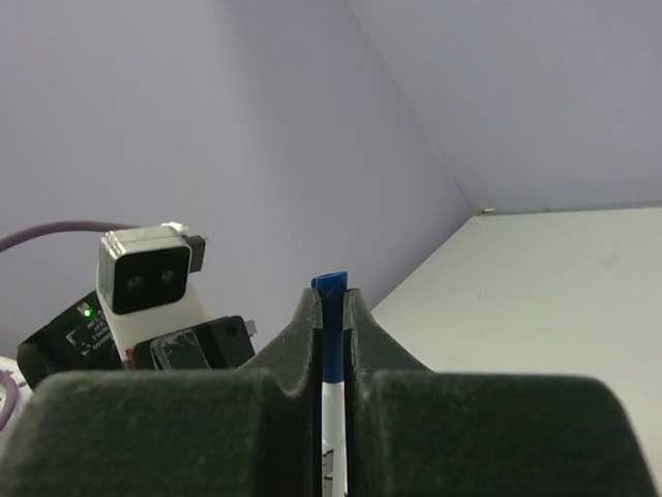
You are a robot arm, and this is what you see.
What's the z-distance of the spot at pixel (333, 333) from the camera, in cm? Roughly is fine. 12 centimetres
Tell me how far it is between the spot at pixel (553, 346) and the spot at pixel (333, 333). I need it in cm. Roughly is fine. 42 centimetres
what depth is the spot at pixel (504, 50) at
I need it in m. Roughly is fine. 0.60 metres
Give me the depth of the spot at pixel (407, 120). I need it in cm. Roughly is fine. 85 centimetres
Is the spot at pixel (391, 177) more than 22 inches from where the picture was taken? yes
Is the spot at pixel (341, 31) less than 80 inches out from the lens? yes
